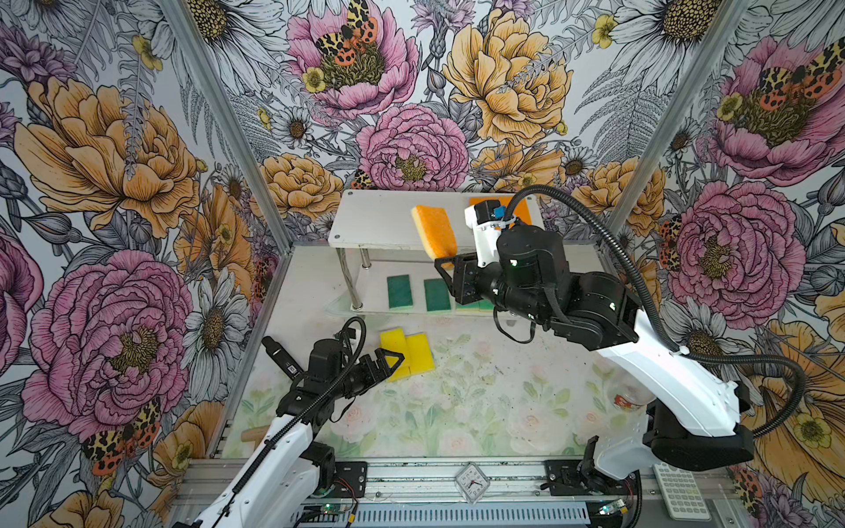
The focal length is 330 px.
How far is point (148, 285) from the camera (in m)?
0.669
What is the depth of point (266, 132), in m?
0.962
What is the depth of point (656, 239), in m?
1.012
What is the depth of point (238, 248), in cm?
99.1
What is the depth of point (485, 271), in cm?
47.4
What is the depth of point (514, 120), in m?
0.947
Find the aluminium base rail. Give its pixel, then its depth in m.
(401, 494), 0.744 m
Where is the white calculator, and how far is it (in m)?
(678, 496), 0.717 m
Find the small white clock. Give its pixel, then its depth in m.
(470, 481), 0.736 m
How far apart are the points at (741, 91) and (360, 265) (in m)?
1.045
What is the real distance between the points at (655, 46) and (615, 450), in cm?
91.9
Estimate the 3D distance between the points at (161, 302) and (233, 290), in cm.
25.9
